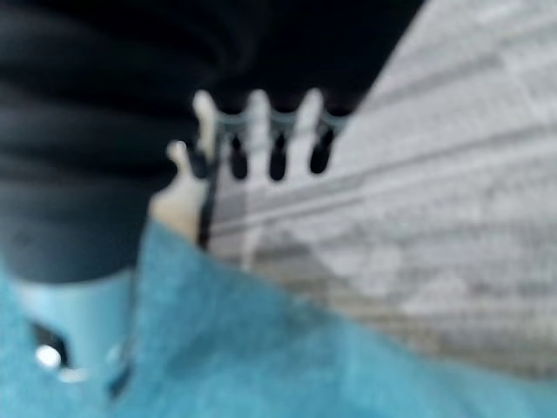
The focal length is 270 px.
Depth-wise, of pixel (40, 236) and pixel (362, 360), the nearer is pixel (40, 236).
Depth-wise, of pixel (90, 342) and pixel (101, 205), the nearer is pixel (101, 205).
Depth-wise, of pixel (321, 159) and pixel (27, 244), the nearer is pixel (27, 244).
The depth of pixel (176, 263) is 0.13 m.
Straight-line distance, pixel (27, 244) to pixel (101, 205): 0.02 m.
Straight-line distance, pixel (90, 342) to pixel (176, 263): 0.05 m.
